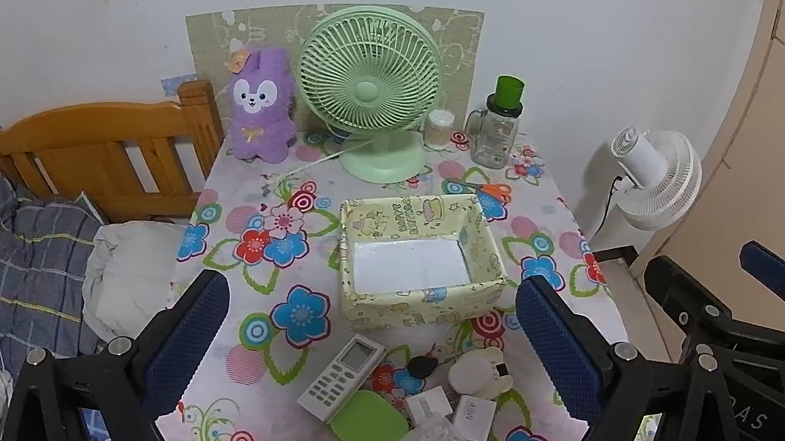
What's the actual width across the green fan at pixel (367, 65)?
about 8.3 inches
Who's farther from the camera here, the green fan at pixel (367, 65) or the white air-conditioner remote at pixel (358, 357)?
the green fan
Depth comparison between the purple bunny toy at pixel (261, 90) and the box at pixel (405, 241): which is farther?
the purple bunny toy
